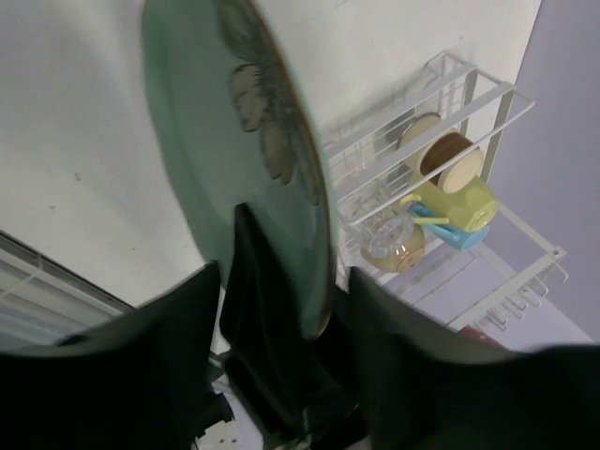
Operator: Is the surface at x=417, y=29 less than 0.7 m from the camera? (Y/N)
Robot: Y
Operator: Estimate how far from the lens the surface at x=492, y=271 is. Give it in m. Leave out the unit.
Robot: 0.954
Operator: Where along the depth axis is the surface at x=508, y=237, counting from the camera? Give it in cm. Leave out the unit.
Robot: 87.6
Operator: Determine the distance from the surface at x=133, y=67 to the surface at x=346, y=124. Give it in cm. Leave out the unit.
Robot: 26.2
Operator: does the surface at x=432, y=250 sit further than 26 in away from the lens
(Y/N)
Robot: Y
